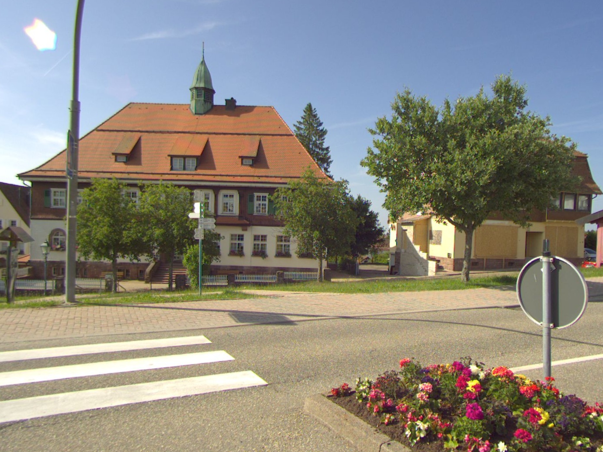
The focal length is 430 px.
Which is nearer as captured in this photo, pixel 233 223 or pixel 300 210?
pixel 300 210

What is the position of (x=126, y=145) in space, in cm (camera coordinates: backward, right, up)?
(-4119, -1666, 738)

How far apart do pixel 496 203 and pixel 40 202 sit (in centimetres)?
3956

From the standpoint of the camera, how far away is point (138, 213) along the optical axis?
32490 millimetres

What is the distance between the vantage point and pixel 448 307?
32.0 ft

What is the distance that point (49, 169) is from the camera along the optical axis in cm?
3924

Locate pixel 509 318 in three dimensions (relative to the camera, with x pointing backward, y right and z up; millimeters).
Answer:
(-8687, 4237, -1804)

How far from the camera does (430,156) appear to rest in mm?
13737

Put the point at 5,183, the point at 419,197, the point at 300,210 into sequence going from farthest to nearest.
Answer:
the point at 5,183, the point at 300,210, the point at 419,197

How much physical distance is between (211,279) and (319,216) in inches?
363

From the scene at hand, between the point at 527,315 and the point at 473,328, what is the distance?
3.86 metres

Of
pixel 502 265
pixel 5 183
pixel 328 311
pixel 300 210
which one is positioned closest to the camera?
pixel 328 311

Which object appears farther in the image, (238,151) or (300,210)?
(238,151)

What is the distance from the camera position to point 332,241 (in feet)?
108

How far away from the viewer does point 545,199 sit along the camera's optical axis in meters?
14.7

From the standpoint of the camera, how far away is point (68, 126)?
8.39m

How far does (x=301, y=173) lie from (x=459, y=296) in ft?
71.7

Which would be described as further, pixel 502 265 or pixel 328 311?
pixel 502 265

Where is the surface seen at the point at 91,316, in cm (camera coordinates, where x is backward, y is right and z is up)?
(-750, -368, -153)

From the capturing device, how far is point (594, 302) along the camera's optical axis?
1115cm

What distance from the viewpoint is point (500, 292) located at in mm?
12315

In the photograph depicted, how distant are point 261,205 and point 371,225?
3131 cm

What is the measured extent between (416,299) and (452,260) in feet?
92.6
